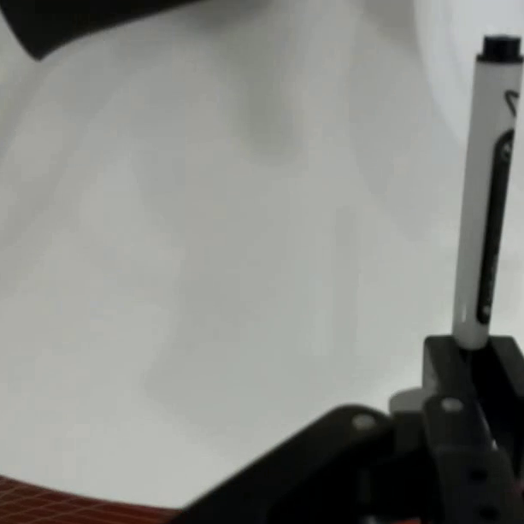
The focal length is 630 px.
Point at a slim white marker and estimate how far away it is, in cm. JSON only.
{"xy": [478, 214], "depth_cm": 14.3}
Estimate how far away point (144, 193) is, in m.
0.269
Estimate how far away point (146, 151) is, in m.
0.260
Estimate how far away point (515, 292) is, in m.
0.299
